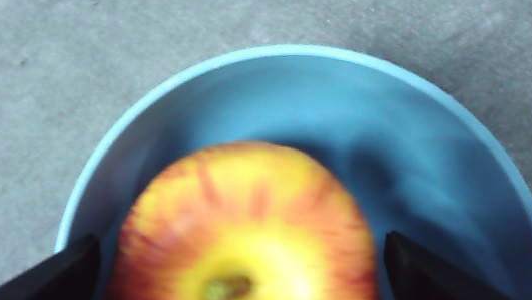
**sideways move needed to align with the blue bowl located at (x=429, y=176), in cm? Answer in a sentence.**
The TCP must translate sideways to align with the blue bowl located at (x=429, y=176), by 5.4 centimetres right.

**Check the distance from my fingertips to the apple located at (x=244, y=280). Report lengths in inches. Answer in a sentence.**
The gap between the jaw tips and the apple located at (x=244, y=280) is about 0.8 inches.

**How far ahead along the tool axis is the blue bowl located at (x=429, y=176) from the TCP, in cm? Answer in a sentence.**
For the fingertips to be even with the blue bowl located at (x=429, y=176), the arm must advance 1.7 centimetres.

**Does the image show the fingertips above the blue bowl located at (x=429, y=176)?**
No.

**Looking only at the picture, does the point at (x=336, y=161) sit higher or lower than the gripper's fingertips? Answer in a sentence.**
In the picture, the point at (x=336, y=161) appears higher than the gripper's fingertips.

